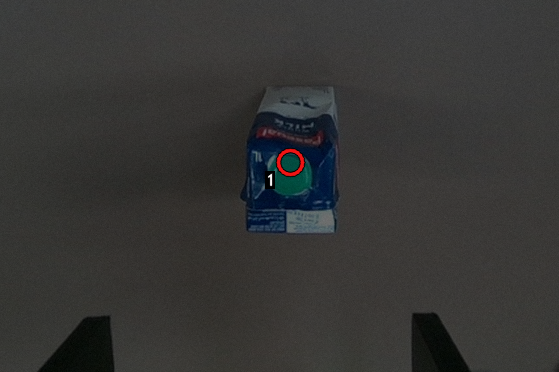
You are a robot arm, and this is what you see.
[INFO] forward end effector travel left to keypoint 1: 22.5 centimeters
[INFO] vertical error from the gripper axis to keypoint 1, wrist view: up by 1.5 centimeters
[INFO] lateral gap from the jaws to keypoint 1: right by 0.9 centimeters
